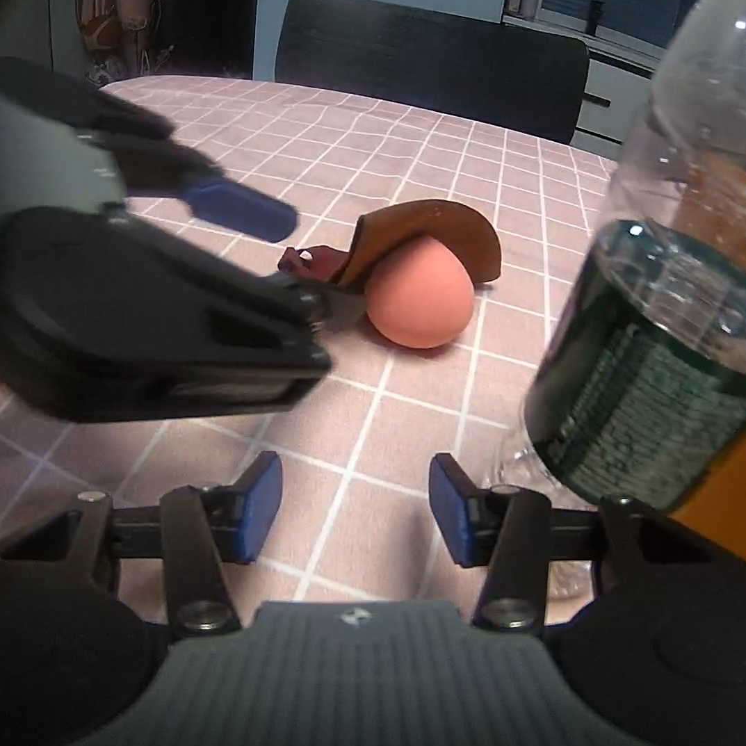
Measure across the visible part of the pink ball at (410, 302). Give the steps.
True span ~ 4.8 cm
Endpoints: (375, 326), (464, 267)
Apparent span = sqrt((464 - 375)**2 + (326 - 267)**2) = 107 px
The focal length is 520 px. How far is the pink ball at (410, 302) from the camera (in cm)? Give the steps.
Distance = focal length * true span / apparent span = 520 * 4.8 / 107 = 23.3 cm
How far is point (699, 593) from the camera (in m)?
0.052
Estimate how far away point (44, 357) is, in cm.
7.1
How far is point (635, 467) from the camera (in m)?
0.105
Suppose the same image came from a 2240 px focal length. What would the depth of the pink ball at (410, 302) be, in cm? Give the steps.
Distance = focal length * true span / apparent span = 2240 * 4.8 / 107 = 100.5 cm
